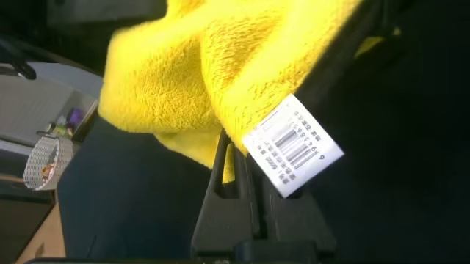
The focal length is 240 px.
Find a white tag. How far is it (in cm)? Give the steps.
Pixel: (294, 144)
Edge pixels: (268, 115), (314, 176)
Span in the image = √((314 - 268)² + (176 - 115)²) = 76 px
Actual span ≈ 2.5 cm
Depth = focal length × actual span / span in the image = 240 × 2.5 / 76 = 7.9 cm
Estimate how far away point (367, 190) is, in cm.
16.4
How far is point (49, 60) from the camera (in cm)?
16.6
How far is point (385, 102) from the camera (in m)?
0.18
